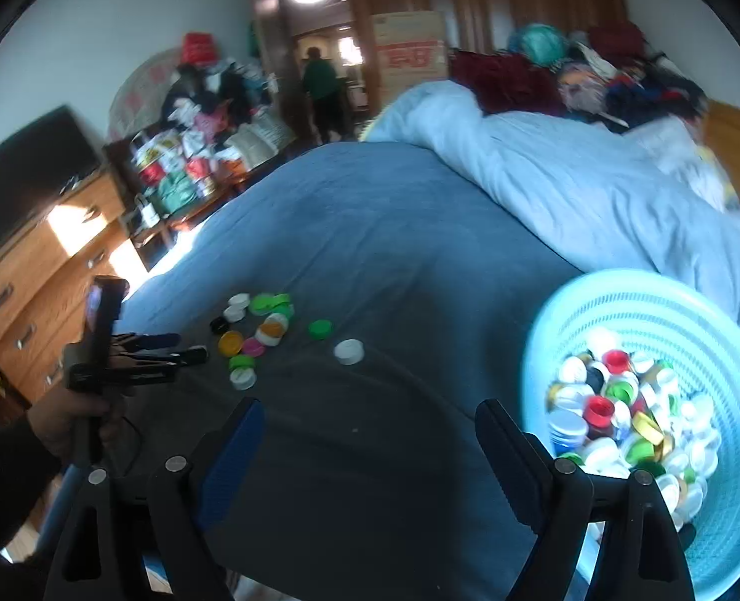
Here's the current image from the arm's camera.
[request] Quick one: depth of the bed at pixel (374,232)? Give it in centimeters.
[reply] Approx. 58.2 centimeters.
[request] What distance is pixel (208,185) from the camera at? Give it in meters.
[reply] Approx. 1.346 meters.
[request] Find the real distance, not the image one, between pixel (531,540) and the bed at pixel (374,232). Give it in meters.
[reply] Approx. 0.543 meters.
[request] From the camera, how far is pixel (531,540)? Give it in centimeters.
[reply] Approx. 16.9 centimeters.
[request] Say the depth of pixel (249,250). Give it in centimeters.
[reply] Approx. 59.2 centimeters.
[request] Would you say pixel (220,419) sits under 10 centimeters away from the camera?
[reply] No.
